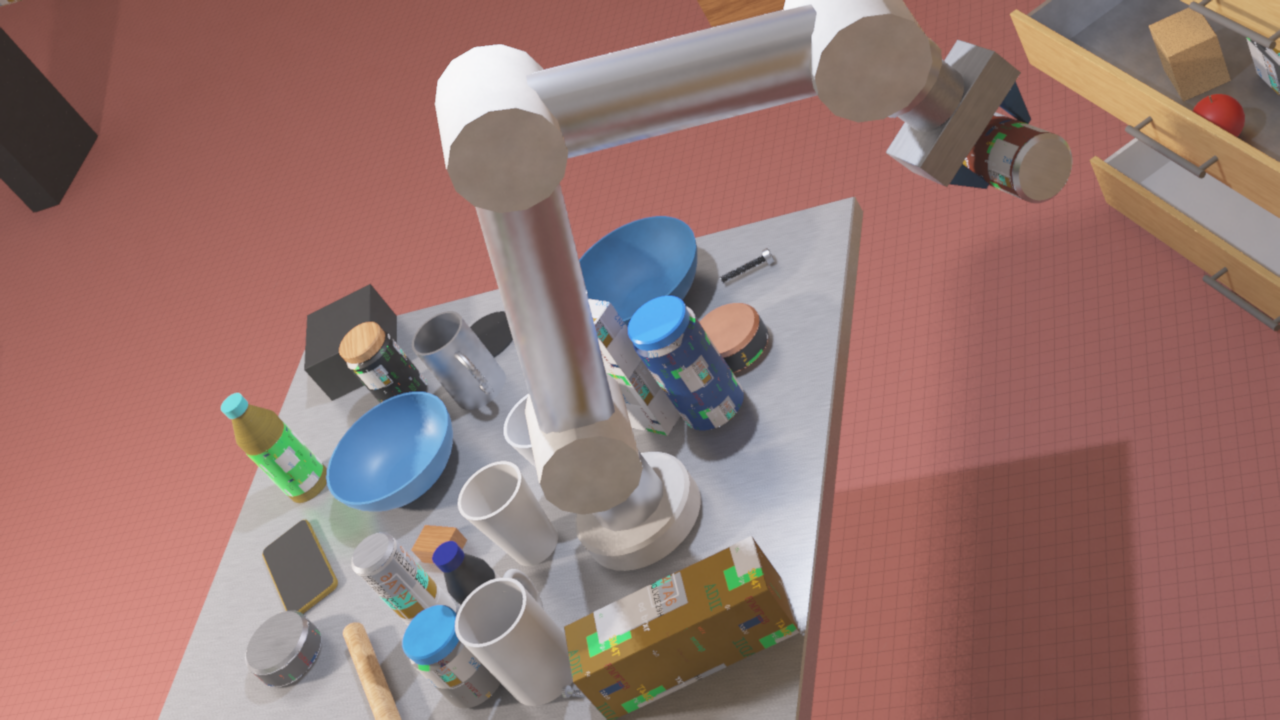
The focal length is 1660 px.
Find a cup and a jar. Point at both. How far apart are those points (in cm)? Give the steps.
Cup: pixel (508, 513), depth ≈ 175.1 cm
Jar: pixel (447, 658), depth ≈ 166.4 cm
Gap in the image plane ≈ 14.7 cm
Depth gap = 175.1 - 166.4 = 8.7 cm
Straight-line distance = √(gap in the image plane² + depth gap²) = √(14.7² + 8.7²) = 17.1 cm
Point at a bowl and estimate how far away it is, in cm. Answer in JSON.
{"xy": [641, 264], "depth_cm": 207.0}
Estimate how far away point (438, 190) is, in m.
3.727
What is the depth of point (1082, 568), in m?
2.256
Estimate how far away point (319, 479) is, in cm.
208.5
